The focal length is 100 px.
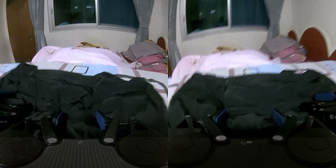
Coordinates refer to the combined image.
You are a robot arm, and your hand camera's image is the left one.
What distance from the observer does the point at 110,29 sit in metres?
1.45

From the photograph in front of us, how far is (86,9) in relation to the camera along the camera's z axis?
1329 mm

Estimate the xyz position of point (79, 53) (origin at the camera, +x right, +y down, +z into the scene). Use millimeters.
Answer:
(-26, -211, 640)

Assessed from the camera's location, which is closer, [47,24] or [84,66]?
[84,66]

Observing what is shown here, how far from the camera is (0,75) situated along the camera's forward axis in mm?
411

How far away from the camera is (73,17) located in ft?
4.74

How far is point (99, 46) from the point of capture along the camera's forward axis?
4.574 feet

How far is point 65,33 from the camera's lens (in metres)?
1.57

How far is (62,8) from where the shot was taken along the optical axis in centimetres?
134.3

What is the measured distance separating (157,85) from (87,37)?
153.0cm

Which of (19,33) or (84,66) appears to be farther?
(19,33)

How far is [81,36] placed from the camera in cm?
157.8

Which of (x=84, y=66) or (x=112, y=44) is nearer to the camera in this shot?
(x=84, y=66)

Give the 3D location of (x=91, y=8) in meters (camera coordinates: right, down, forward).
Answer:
(0.140, -1.335, 1.297)

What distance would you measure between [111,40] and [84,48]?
107.3cm

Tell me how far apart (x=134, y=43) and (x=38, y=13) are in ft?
5.92

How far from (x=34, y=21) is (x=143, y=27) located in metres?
1.91

